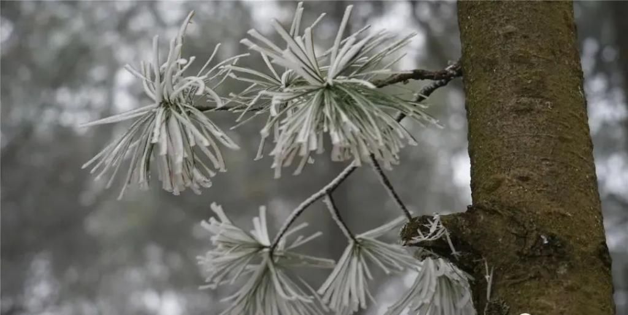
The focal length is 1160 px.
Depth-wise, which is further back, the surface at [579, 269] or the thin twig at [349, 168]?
thin twig at [349, 168]

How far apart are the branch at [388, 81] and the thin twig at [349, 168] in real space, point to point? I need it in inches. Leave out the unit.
3.9

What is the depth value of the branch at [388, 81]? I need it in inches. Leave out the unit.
35.5

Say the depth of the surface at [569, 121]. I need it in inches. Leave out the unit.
34.2

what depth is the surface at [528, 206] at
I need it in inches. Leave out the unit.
32.9

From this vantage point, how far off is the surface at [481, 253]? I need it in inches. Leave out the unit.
32.9

